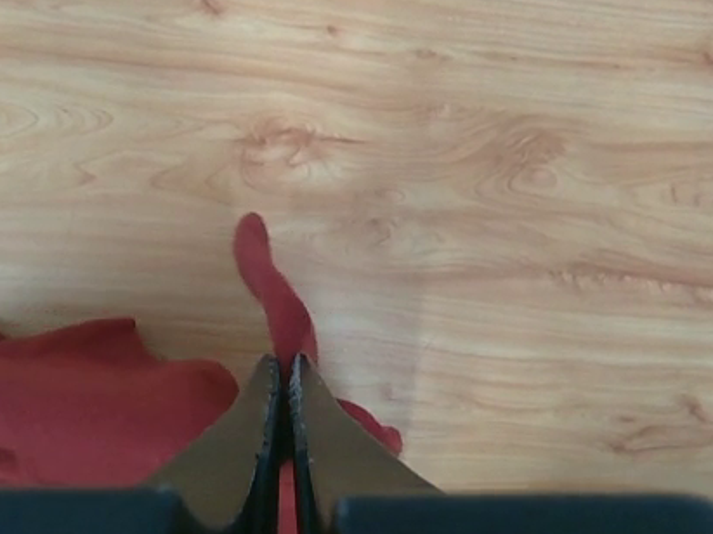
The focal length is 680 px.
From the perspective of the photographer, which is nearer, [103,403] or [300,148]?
[103,403]

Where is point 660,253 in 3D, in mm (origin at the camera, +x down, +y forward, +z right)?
(-6, 347, 149)

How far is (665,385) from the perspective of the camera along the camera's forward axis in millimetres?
352

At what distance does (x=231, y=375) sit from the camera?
29.5 cm

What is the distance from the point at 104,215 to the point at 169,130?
0.155 ft

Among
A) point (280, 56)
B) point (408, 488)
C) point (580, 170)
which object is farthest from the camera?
point (580, 170)

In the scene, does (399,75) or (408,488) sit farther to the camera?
(399,75)

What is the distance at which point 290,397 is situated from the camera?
11.7 centimetres

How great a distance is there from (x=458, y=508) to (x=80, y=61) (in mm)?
296

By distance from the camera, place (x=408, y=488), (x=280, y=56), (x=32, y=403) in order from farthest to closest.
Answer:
1. (x=280, y=56)
2. (x=32, y=403)
3. (x=408, y=488)

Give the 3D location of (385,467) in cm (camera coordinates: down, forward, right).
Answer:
(2.6, 8.7, 0.4)

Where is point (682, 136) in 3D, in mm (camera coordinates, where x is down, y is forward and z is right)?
(-64, 345, 159)

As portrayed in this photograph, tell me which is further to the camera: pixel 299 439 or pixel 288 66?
pixel 288 66

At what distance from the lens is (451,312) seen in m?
0.326

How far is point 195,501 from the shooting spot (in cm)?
7.2

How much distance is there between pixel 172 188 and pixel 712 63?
0.880 ft

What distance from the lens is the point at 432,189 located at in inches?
12.60

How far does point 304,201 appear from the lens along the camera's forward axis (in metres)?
0.307

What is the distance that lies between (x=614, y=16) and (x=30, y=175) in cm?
28.1

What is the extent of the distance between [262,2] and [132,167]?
93 millimetres

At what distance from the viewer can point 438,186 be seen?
1.051 ft

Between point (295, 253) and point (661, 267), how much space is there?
183 millimetres

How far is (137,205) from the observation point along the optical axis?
292 millimetres
